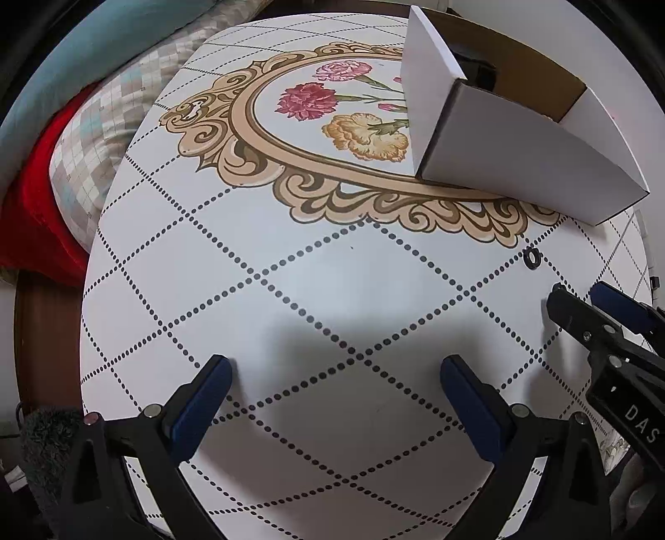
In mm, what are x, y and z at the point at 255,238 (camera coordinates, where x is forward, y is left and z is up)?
(125, 40, 22)

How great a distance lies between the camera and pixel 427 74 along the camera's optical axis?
3.53 inches

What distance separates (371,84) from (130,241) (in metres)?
0.205

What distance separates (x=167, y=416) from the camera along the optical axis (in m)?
0.062

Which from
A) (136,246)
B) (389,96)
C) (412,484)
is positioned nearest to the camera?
(412,484)

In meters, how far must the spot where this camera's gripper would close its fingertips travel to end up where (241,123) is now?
0.158

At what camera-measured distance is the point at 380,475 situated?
99 mm

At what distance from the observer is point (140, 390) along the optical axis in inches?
4.25

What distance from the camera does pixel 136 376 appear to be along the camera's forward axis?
110mm

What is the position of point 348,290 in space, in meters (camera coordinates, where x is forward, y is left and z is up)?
(0.118, -0.007, -0.004)

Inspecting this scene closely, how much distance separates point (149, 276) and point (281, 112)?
0.446 ft

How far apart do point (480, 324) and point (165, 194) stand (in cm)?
20.2

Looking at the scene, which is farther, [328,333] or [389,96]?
[389,96]

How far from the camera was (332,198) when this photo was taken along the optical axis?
12.8 cm

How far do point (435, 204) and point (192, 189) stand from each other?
144mm

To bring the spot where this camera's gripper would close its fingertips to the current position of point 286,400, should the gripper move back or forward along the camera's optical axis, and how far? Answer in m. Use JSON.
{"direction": "back", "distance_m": 0.022}

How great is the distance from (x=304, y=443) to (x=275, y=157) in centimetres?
15.5

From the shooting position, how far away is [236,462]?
10.1cm

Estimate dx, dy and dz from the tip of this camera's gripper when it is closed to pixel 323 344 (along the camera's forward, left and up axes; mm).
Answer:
(-17, 5, 6)

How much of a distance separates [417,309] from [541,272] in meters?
0.090

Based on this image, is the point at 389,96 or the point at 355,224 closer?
the point at 355,224

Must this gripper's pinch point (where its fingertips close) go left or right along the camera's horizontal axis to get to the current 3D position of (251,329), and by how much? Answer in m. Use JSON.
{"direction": "left", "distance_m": 0.039}

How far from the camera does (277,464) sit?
0.101m

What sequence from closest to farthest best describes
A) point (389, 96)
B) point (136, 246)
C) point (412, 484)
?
point (412, 484) < point (136, 246) < point (389, 96)

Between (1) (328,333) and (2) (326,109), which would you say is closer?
(1) (328,333)

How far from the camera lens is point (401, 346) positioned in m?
0.113

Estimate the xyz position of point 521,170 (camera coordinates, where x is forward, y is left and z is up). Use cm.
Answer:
(9.9, -9.9, 6.0)
